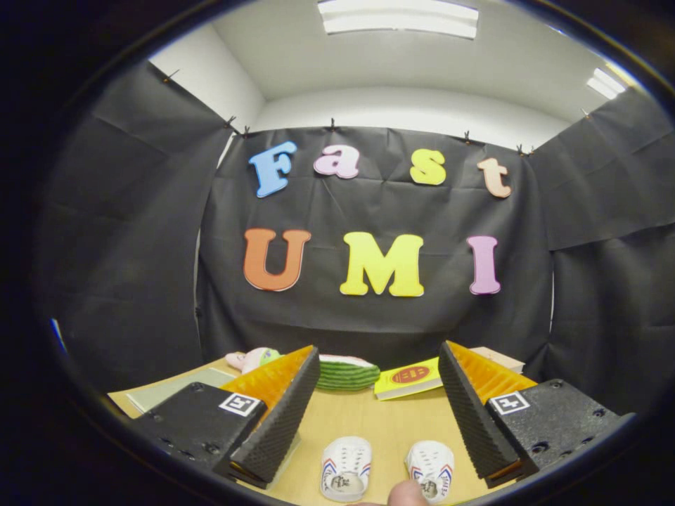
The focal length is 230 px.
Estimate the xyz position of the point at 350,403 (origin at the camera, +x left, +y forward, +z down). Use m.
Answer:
(-0.014, 0.536, 0.521)

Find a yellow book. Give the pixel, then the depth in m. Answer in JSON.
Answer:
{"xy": [409, 377], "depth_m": 0.597}

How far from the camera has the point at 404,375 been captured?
62.1 cm

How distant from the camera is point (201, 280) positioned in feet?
3.408

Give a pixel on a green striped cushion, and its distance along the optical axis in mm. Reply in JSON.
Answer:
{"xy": [345, 373], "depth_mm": 602}

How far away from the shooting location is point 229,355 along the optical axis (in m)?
0.715

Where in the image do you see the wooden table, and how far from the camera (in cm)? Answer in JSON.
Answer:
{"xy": [355, 418], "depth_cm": 44.7}

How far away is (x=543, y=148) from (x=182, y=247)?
6.446 feet

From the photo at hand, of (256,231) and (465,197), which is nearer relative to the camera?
(465,197)

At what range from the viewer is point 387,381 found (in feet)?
2.037

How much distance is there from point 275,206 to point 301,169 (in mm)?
252

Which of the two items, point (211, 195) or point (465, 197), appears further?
point (211, 195)

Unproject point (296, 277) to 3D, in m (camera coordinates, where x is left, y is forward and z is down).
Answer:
(0.181, 0.971, 0.119)

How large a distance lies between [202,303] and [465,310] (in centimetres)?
128.7

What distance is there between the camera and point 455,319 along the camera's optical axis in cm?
81.8

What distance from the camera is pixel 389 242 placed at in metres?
0.935

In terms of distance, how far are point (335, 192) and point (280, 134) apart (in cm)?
61.6

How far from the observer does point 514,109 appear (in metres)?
0.983

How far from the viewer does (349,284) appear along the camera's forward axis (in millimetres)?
932
